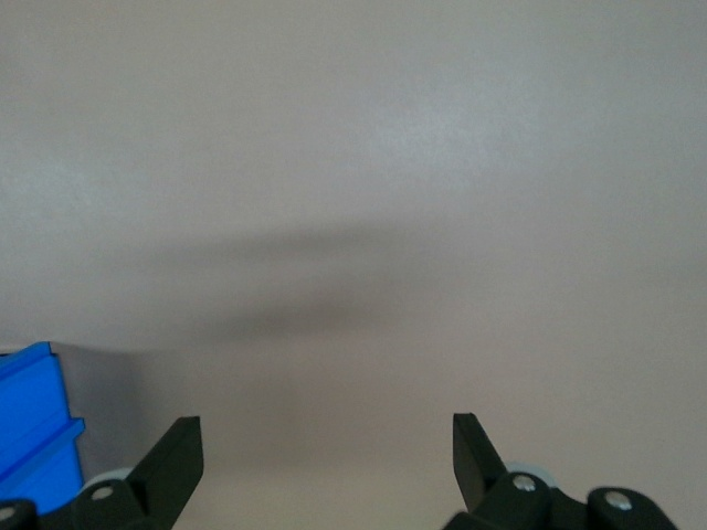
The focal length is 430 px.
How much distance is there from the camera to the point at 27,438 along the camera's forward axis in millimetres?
531

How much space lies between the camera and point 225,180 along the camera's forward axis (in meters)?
0.52

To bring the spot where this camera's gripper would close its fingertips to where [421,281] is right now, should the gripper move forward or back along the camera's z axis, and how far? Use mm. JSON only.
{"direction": "forward", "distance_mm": 370}

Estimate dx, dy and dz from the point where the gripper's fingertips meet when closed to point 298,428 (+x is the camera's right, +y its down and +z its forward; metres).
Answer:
(-0.068, 0.164, 0.424)

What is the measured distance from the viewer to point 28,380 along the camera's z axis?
537 millimetres

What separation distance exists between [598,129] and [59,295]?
709mm

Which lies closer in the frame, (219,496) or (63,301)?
(63,301)

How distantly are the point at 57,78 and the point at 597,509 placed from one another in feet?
2.13

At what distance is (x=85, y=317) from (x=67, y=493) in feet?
0.83

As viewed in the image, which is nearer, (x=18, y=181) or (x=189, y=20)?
(x=189, y=20)

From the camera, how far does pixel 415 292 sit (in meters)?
0.54

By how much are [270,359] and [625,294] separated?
45.7 centimetres

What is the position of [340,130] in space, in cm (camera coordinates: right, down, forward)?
(-1.8, -16.0, 50.2)

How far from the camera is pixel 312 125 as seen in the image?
1.650 ft

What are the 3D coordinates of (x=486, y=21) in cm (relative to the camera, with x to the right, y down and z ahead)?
(14.4, -27.1, 46.7)

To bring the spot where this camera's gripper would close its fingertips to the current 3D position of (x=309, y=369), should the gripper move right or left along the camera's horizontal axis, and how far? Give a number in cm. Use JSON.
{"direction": "left", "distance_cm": 5.1}

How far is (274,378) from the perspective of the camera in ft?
1.88

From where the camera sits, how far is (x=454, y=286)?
532 mm

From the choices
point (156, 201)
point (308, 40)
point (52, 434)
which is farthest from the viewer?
point (52, 434)

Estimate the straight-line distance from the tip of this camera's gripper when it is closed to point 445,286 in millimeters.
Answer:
390

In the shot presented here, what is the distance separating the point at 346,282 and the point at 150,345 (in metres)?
0.28

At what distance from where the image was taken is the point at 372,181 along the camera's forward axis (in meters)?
0.51

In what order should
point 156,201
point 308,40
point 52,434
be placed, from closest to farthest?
1. point 308,40
2. point 156,201
3. point 52,434

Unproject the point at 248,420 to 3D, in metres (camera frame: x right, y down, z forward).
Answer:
(-0.150, 0.213, 0.590)

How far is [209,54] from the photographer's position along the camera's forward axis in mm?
494

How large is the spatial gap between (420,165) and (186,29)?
1.028ft
